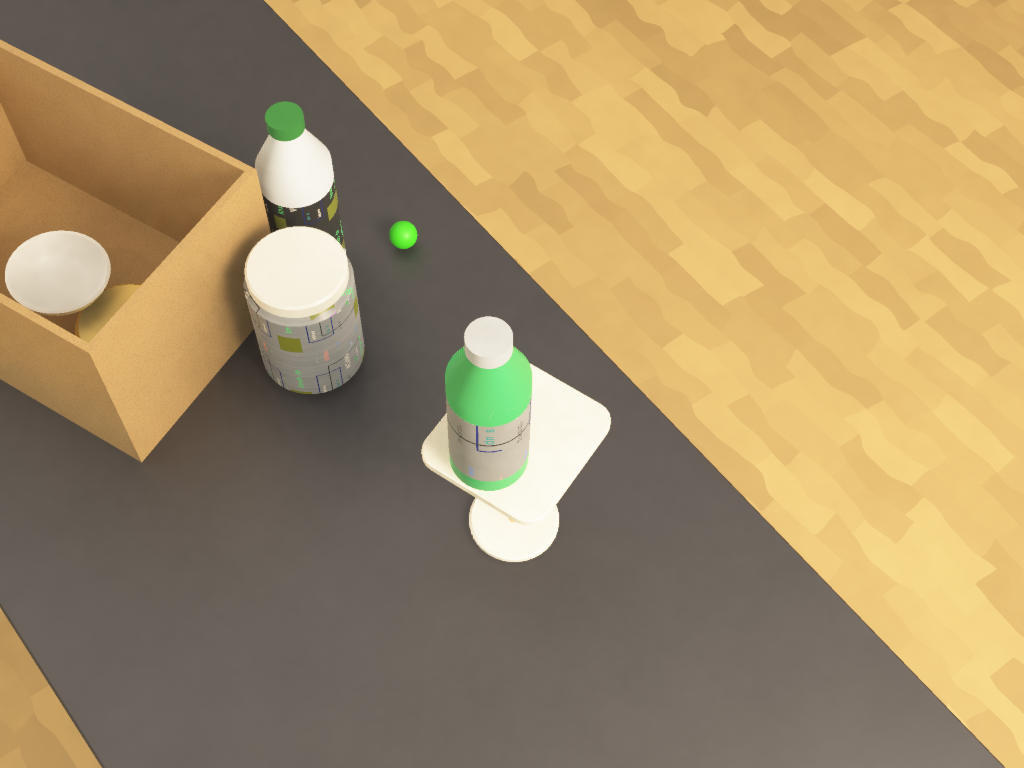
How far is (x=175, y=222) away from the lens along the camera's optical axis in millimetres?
1210

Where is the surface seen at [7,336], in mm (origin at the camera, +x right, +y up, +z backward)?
(-392, 37, -1057)

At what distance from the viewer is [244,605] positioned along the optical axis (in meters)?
1.063

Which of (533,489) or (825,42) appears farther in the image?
(825,42)

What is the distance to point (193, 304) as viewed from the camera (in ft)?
3.543

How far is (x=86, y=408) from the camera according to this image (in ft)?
3.582

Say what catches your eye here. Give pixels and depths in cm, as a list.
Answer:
- bottle [488, 407]: 85.6 cm

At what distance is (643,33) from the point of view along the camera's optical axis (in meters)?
2.346

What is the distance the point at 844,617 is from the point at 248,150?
693 millimetres

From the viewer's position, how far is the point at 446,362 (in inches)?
46.43

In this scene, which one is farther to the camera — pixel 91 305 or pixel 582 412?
pixel 91 305

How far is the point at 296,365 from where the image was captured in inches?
43.91

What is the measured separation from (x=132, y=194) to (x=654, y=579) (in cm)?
57.1

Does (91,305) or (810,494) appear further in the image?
(810,494)

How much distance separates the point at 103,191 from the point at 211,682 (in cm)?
47.7

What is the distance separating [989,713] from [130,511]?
1.164 m

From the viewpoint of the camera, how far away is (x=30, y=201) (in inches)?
49.57

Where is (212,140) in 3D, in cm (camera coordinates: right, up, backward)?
(-28.7, 23.3, -130.3)
